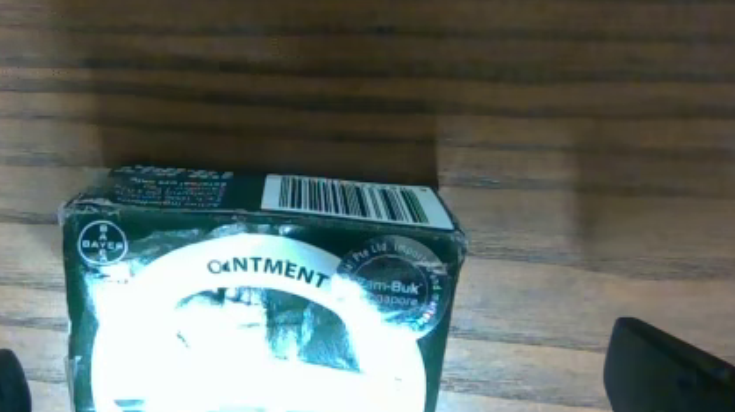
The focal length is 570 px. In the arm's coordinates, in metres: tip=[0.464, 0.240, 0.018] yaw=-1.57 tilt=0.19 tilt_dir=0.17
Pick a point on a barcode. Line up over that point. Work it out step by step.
Barcode: at (348, 195)
Spot straight below the gripper: (297, 385)
Offset right in the picture ≈ 0.009 m
Offset up in the picture ≈ 0.030 m
Picture right, in the arm's axes = (cos(yaw), sin(yaw)) = (cos(-1.57), sin(-1.57)) = (0.001, -1.000)
Picture up, in the arm's axes = (-sin(yaw), cos(yaw)) = (1.000, 0.001)
Move = offset right × picture right + offset up × picture up = 0.009 × (0.001, -1.000) + 0.030 × (1.000, 0.001) = (0.030, -0.009) m
Goal = tip + move = (0.464, 0.240) + (0.030, -0.009) = (0.494, 0.231) m
Distance to move = √(0.030² + (-0.009)²) = 0.031 m
Lined up already (within 0.02 m)? 0.031 ≥ 0.02, so no
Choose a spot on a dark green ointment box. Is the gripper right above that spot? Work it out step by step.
Dark green ointment box: at (260, 337)
Spot straight below the gripper: (297, 385)
Offset right in the picture ≈ -0.005 m
Offset up in the picture ≈ 0.012 m
Picture right, in the arm's axes = (cos(yaw), sin(yaw)) = (cos(-1.57), sin(-1.57)) = (0.001, -1.000)
Picture up, in the arm's axes = (-sin(yaw), cos(yaw)) = (1.000, 0.001)
Move = offset right × picture right + offset up × picture up = -0.005 × (0.001, -1.000) + 0.012 × (1.000, 0.001) = (0.012, 0.005) m
Goal = tip + move = (0.464, 0.240) + (0.012, 0.005) = (0.476, 0.245) m
Distance to move = √(0.012² + 0.005²) = 0.013 m
Lined up (within 0.02 m)? 0.013 < 0.02, so yes
